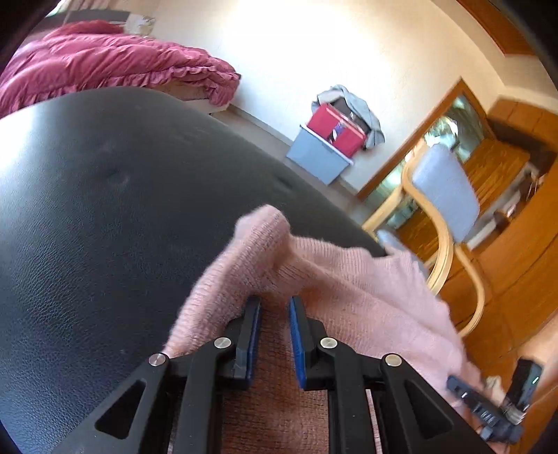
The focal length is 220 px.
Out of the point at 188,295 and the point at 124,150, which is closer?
the point at 188,295

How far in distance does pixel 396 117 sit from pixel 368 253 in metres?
2.187

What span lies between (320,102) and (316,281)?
1896mm

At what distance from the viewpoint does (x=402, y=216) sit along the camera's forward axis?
8.361 ft

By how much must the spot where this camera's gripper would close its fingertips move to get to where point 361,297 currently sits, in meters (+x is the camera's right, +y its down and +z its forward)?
(0.076, 0.013, 0.043)

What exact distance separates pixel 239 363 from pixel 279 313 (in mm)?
57

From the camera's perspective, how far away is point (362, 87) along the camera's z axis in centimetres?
154.5

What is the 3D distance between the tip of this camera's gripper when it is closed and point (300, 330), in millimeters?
46

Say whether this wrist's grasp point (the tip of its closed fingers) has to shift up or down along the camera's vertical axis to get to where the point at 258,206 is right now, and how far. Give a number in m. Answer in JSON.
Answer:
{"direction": "up", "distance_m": 0.068}

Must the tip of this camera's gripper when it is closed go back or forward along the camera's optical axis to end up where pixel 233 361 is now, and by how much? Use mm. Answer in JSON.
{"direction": "back", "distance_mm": 59}

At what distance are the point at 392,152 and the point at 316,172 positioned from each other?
36.00 inches

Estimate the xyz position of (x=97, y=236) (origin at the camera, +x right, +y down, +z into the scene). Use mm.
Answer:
(-103, -3, 93)

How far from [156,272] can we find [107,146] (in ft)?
0.448

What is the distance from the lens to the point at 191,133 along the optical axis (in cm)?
22.1

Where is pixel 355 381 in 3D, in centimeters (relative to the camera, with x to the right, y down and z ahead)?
(2.6, 4.6, 5.7)

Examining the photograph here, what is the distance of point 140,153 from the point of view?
0.504 feet

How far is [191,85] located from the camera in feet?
2.621

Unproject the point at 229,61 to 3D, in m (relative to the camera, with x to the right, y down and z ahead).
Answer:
(-0.474, -1.877, 1.599)

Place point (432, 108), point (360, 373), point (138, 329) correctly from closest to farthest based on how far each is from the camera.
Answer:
1. point (360, 373)
2. point (138, 329)
3. point (432, 108)

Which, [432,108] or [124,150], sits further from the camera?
[432,108]

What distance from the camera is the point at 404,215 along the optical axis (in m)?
2.534

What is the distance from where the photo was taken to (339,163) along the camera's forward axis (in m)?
1.740

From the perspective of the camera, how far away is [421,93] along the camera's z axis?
1380mm

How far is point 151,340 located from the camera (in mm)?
82

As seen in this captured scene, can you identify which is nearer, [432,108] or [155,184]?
[155,184]

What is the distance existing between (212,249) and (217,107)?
5.034 ft

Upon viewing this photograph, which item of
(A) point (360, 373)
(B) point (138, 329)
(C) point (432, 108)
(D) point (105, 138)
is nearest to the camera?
(A) point (360, 373)
